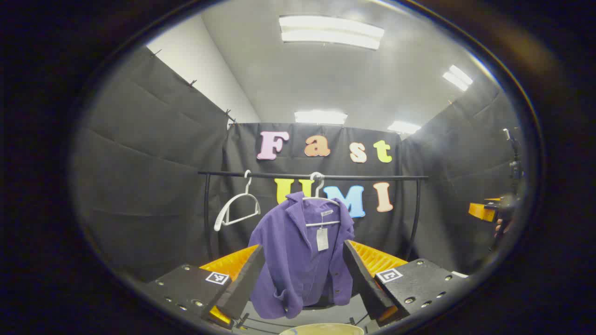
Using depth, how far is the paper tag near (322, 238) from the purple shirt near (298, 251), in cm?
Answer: 12.5 cm
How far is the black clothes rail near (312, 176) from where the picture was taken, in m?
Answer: 0.496 m
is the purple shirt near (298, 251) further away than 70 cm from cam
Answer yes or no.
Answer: no
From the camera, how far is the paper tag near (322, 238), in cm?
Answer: 44.7 cm
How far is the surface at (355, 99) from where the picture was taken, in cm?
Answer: 254.7 cm
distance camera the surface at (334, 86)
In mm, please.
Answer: 2299 mm
